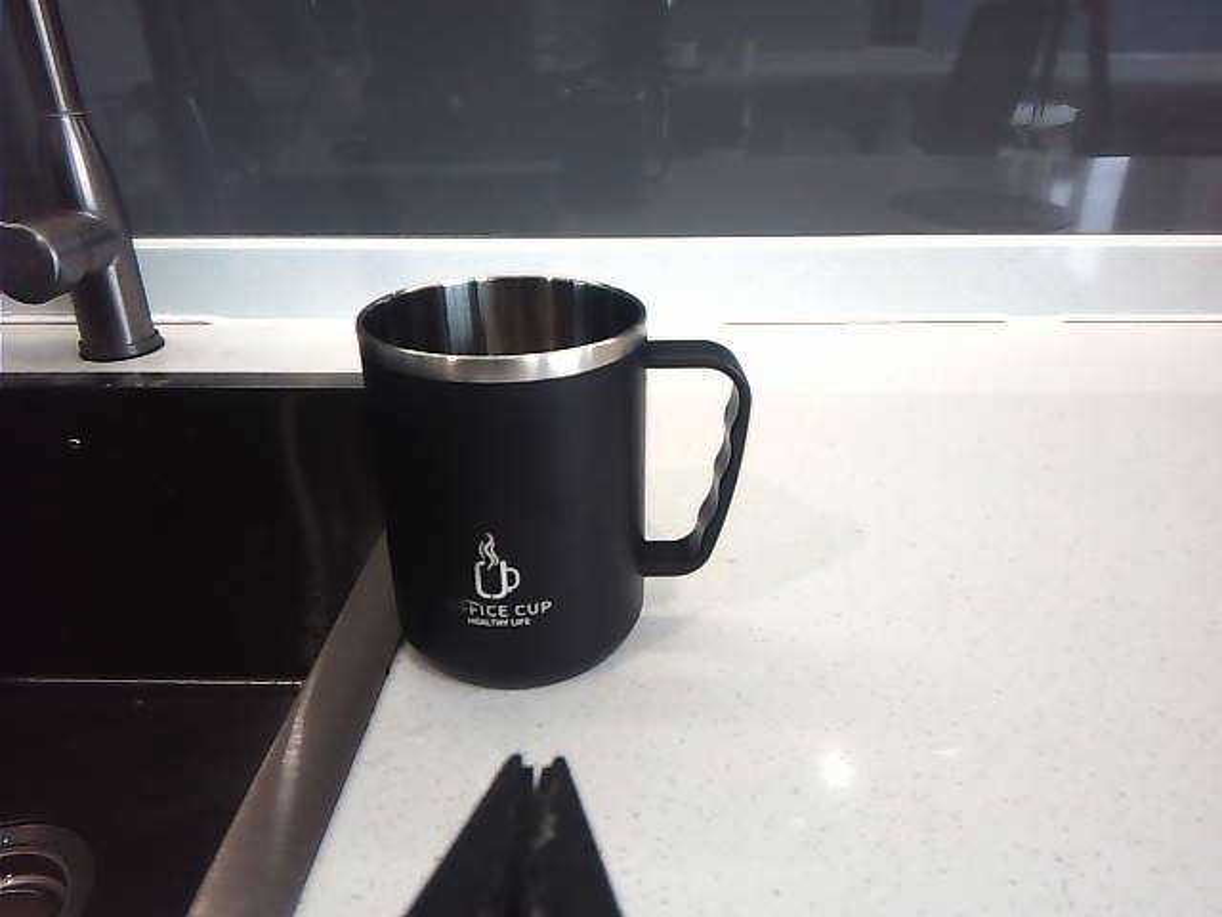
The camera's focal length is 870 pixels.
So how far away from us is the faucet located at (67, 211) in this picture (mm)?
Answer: Maybe 503 mm.
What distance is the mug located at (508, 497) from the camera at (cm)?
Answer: Approximately 23 cm.
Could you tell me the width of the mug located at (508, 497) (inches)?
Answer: About 4 in.
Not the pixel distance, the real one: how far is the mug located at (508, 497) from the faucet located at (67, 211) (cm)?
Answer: Around 42 cm, point to point.
